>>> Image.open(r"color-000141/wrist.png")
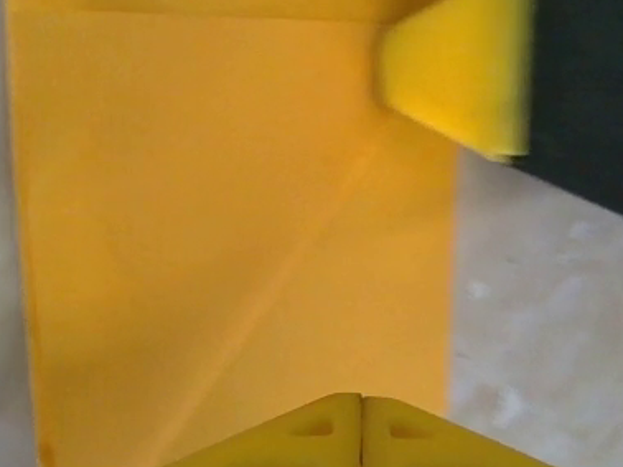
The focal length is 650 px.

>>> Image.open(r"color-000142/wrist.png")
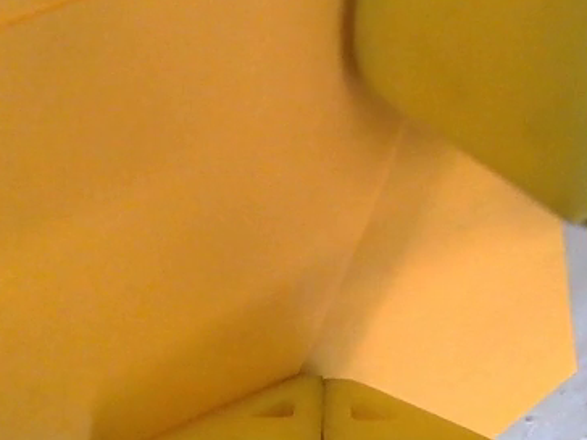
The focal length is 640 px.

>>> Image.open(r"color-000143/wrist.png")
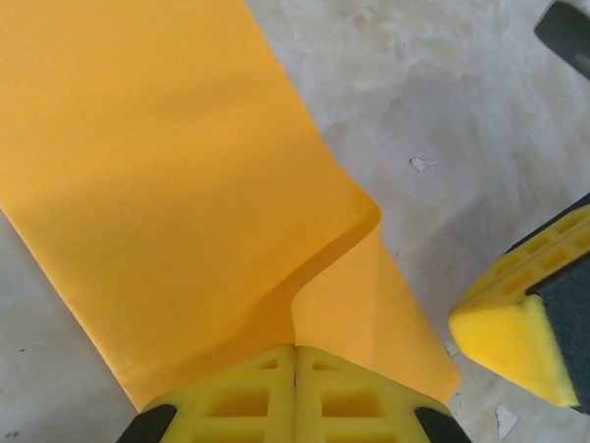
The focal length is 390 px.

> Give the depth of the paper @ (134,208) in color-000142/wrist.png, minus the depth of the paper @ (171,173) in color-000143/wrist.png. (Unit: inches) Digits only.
-1.6
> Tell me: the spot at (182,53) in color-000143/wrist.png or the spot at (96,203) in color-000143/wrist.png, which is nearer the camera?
spot at (96,203) in color-000143/wrist.png
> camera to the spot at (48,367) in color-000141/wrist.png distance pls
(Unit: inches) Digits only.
4.3
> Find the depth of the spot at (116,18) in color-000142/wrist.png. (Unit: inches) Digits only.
2.5
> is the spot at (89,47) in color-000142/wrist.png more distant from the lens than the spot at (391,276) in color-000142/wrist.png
no
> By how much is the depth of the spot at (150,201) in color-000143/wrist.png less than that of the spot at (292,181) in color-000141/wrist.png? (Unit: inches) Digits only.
0.9
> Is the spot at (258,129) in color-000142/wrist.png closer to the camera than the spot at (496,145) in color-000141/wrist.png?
yes
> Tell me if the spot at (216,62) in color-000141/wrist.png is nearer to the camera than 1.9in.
no
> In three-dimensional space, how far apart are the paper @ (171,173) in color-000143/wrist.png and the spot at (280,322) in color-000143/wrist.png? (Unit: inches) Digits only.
2.2
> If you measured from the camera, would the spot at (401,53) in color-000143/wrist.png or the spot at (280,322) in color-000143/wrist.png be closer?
spot at (280,322) in color-000143/wrist.png
